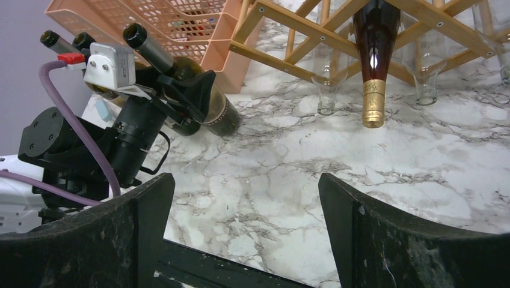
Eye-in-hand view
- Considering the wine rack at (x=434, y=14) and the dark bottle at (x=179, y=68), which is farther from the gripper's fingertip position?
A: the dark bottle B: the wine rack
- B
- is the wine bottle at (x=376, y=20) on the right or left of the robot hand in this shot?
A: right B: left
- A
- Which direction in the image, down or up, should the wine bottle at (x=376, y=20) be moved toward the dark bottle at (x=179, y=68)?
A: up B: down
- B
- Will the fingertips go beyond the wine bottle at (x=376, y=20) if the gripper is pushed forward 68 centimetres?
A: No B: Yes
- B
